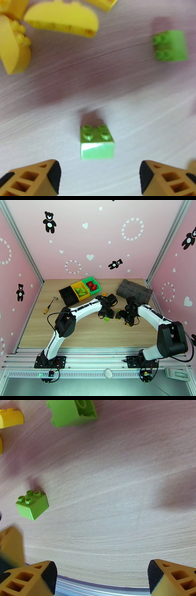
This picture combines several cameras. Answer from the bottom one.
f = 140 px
Measure how far the green lego at pixel 32,504 is from the gripper's fingertips. Answer: 10.4 cm
